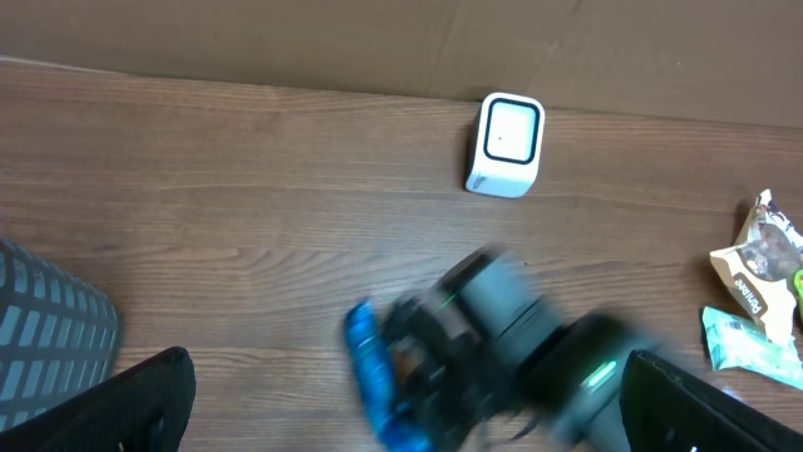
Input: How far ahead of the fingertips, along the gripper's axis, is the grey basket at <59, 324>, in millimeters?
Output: The approach depth from the fingertips to the grey basket at <59, 324> is about 191 mm.
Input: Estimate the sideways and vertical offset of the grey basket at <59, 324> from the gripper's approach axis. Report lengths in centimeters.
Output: The sideways and vertical offset from the gripper's axis to the grey basket at <59, 324> is 28.5 cm to the left and 14.6 cm down.
